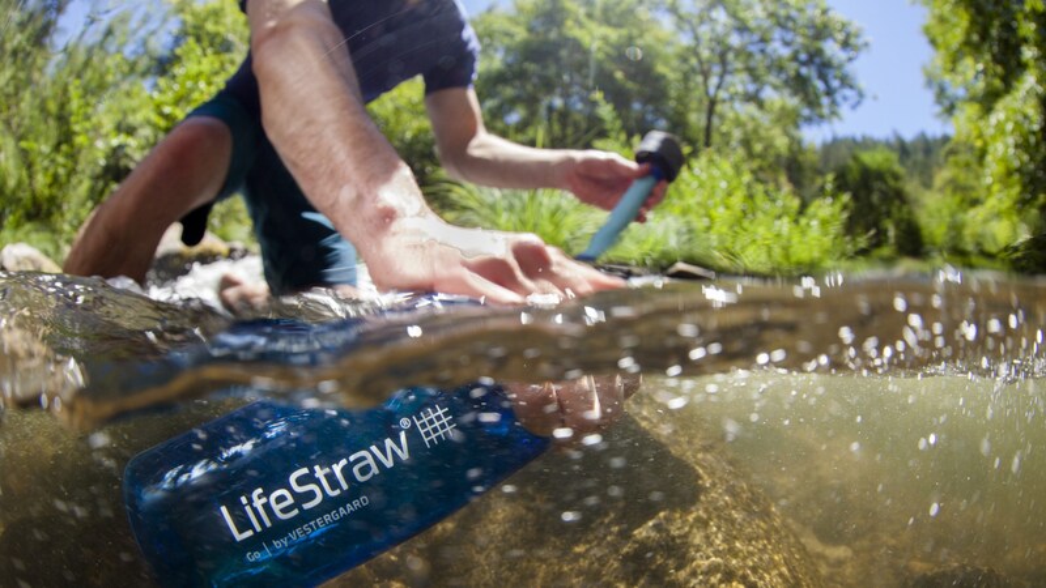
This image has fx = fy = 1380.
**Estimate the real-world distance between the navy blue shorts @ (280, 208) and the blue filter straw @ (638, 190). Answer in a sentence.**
The direct distance between the navy blue shorts @ (280, 208) and the blue filter straw @ (638, 190) works out to 47.6 cm.

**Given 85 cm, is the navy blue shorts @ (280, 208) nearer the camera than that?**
No

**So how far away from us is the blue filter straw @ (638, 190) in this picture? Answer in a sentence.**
From the viewpoint of this photo, the blue filter straw @ (638, 190) is 177.6 cm away.

